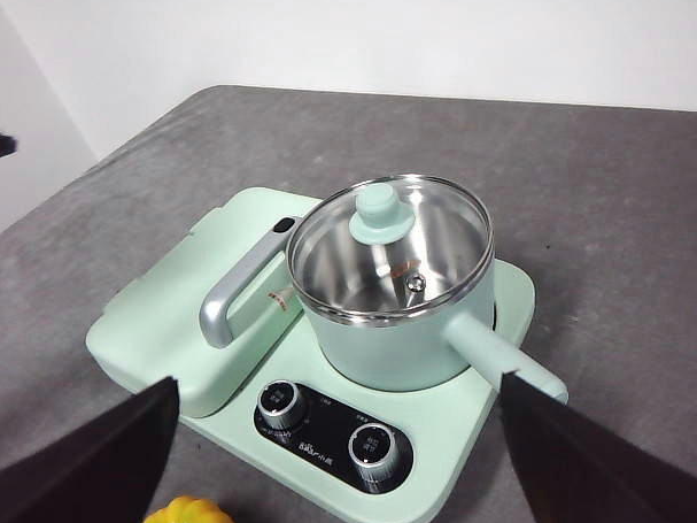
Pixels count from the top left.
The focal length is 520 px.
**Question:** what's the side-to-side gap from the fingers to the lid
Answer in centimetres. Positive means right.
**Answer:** 4.0

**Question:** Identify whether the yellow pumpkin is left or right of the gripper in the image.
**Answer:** left

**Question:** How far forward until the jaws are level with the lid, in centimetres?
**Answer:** 25.4

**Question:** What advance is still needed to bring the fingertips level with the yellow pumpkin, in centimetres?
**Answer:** 17.3

